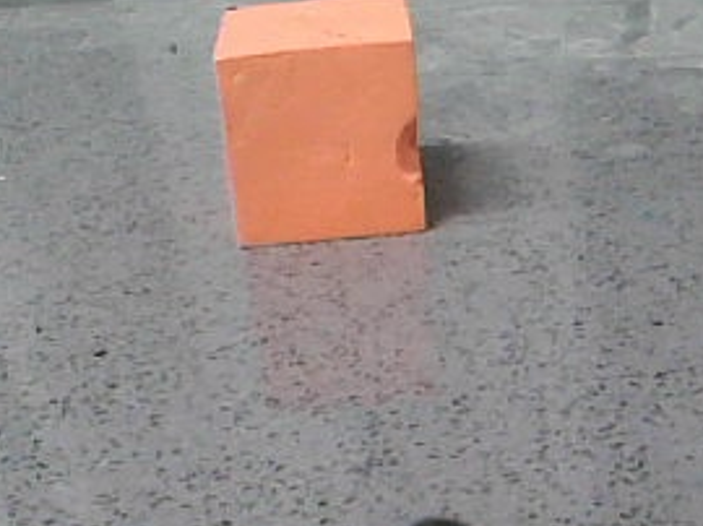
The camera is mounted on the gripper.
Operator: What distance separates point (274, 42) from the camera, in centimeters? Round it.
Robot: roughly 38 centimeters
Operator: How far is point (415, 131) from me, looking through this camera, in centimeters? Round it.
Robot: roughly 39 centimeters
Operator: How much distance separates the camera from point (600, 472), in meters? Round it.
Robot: roughly 0.28 meters
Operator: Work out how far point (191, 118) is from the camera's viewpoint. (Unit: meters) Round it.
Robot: roughly 0.53 meters
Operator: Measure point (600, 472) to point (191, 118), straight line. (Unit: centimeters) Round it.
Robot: roughly 30 centimeters
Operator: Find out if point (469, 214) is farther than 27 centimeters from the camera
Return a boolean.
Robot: true
